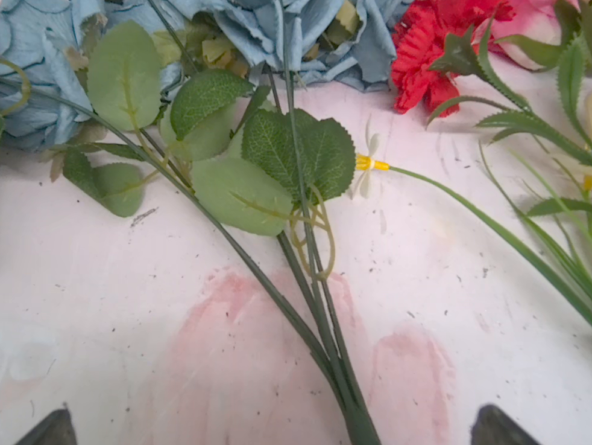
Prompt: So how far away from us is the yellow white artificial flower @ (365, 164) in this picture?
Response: 0.202 metres

